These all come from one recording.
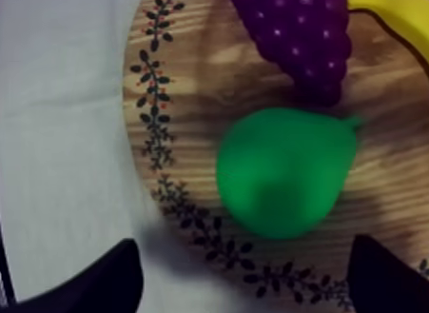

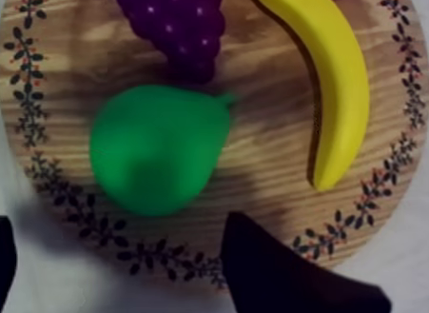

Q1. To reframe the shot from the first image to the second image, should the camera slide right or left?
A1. right

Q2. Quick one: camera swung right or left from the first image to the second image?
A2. right

